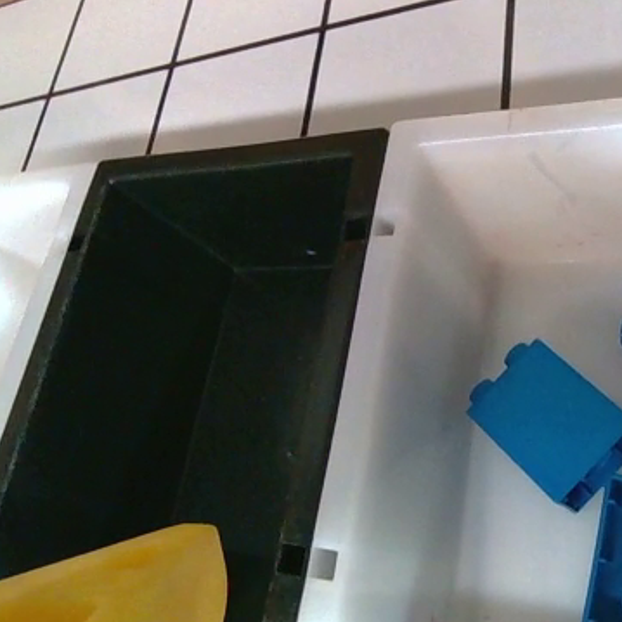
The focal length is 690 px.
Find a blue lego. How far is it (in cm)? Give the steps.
Pixel: (555, 423)
Edge pixels: (514, 460), (590, 384)
Span in pixels = sqrt((590 - 514)**2 + (460 - 384)**2) = 107 px
Physical span ~ 3.1 cm
Distance = focal length * physical span / span in pixels = 690 * 3.1 / 107 = 20.0 cm
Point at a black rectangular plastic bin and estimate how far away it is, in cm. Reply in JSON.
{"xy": [181, 388], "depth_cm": 27.7}
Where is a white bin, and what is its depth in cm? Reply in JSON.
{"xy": [442, 602], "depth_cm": 21.1}
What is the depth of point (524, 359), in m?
0.208
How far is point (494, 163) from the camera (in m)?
0.205
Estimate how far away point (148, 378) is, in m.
0.261
